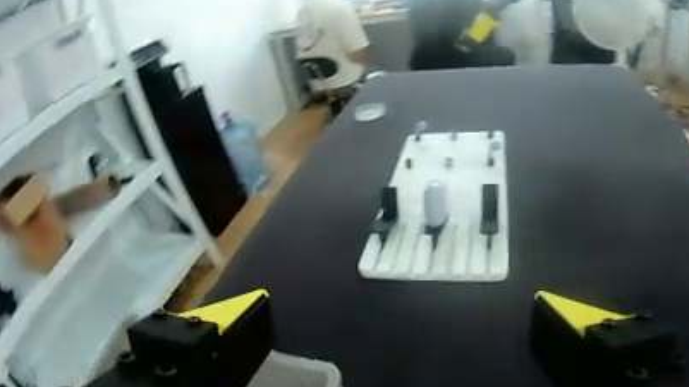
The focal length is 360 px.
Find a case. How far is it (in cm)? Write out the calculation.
Position in the image: (435, 202)
Edge pixels: (436, 181), (436, 233)
Size in the image = 233 − 181 = 52 px
Real size ≈ 5.6 cm
Depth = focal length × real size ÷ size in the image = 360 × 5.6 ÷ 52 = 38.8 cm
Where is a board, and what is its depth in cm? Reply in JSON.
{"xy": [456, 159], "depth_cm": 53.1}
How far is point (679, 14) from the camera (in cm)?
170.7
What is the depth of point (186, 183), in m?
1.510
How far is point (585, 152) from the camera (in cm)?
49.5
